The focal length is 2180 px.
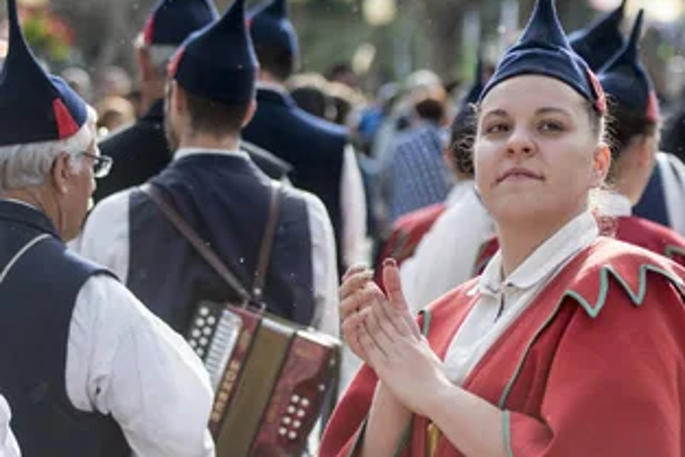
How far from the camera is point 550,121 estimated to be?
3.75 meters

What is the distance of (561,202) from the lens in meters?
3.76

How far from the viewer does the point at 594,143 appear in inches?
151

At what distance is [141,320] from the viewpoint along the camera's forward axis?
14.2 ft

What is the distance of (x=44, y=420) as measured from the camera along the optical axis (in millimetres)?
4314

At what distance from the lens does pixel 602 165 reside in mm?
3920

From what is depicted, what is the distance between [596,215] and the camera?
4142mm

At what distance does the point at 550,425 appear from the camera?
3.49 metres

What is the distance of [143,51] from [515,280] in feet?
11.4

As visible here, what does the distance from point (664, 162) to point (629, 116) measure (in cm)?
78

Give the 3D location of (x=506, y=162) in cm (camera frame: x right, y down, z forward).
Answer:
(28, -11, 375)

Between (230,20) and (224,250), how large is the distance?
2.16 ft

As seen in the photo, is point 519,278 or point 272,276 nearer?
point 519,278

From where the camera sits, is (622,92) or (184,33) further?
(184,33)

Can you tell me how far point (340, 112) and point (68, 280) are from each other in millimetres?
6652

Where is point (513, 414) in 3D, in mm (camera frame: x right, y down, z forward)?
(277, 302, 3557)

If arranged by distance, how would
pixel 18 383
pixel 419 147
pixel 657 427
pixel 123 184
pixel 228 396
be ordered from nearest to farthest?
pixel 657 427, pixel 18 383, pixel 228 396, pixel 123 184, pixel 419 147

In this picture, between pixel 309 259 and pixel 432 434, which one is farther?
pixel 309 259

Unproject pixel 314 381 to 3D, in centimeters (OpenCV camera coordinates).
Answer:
(-7, 39, 561)

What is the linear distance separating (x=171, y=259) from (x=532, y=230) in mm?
2083

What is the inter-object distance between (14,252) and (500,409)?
124 centimetres

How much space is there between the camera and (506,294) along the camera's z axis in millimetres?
3840

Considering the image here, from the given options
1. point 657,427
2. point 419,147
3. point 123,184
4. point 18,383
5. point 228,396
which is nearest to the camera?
point 657,427
